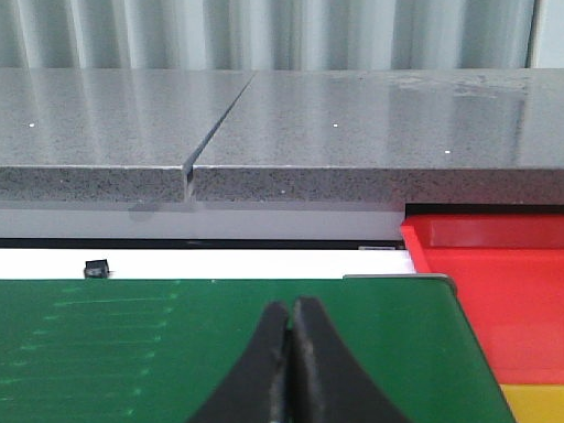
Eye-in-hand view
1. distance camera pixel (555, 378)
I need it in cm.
34.1
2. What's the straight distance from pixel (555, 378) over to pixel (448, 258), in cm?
21.7
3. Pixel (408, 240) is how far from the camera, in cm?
53.5
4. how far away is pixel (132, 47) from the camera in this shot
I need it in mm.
1110
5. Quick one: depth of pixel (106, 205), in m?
0.567
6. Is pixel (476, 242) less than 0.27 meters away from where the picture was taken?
no
